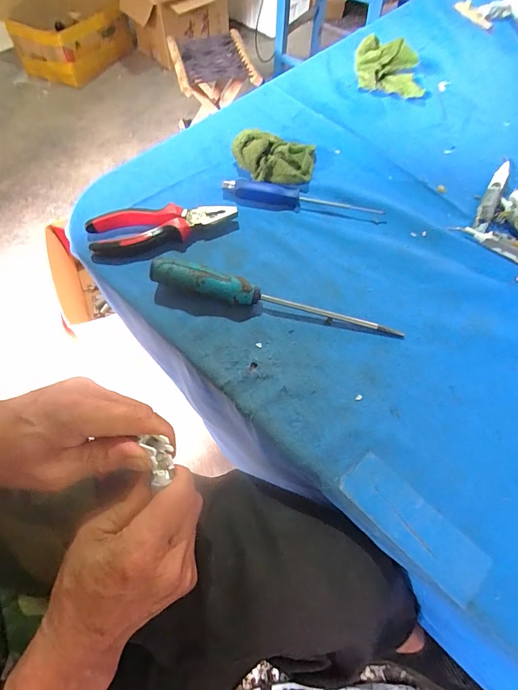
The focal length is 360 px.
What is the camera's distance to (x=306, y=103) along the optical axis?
1.775 ft

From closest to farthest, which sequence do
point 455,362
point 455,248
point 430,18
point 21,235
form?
point 455,362, point 455,248, point 430,18, point 21,235

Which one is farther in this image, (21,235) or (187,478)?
(21,235)

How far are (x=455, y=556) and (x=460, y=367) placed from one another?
0.16 metres

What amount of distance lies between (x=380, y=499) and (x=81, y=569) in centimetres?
21.7

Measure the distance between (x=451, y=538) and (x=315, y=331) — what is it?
0.660 ft

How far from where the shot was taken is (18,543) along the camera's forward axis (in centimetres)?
28.3

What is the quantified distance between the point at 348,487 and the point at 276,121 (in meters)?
0.49

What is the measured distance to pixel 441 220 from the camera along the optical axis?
42.7 cm

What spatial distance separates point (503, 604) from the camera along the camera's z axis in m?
0.26

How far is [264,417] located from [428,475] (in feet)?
0.47

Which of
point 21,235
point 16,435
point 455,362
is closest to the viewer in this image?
point 16,435

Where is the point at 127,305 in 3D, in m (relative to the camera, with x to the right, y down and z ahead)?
(-0.135, -0.041, 0.374)

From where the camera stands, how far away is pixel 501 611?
0.832ft

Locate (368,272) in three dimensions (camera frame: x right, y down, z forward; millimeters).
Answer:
(118, -78, 392)

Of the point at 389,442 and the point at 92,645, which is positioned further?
the point at 389,442

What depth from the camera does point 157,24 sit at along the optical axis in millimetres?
1538

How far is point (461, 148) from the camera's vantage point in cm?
49.5

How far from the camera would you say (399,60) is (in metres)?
0.54

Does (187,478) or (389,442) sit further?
(389,442)

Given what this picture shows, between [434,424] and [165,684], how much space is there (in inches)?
12.36

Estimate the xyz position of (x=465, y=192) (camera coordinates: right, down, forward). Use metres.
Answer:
(0.254, -0.188, 0.449)

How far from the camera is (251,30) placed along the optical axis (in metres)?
1.84
